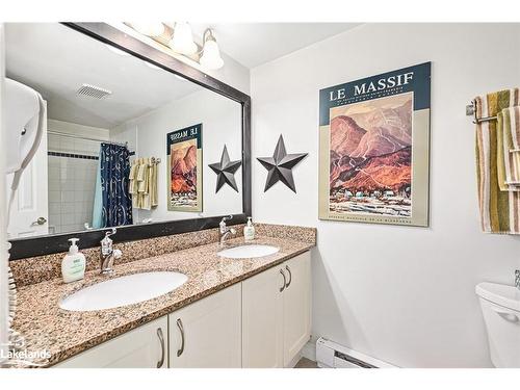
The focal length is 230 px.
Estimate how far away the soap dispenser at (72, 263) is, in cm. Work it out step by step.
Endpoints: (73, 237), (73, 281)
True size ≈ 17.4 cm
Apparent size = 281 - 237 = 44 px
Distance = focal length · true size / apparent size = 230 · 17.4 / 44 = 91.0 cm
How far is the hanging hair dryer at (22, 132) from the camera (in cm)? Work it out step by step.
Endpoints: (13, 79), (13, 173)
True size ≈ 25.5 cm
Apparent size = 173 - 79 = 94 px
Distance = focal length · true size / apparent size = 230 · 25.5 / 94 = 62.4 cm
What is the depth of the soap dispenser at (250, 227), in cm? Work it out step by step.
Endpoints: (248, 216), (249, 241)
True size ≈ 18.8 cm
Apparent size = √((249 - 248)² + (241 - 216)²) = 25 px
Distance = focal length · true size / apparent size = 230 · 18.8 / 25 = 173.0 cm
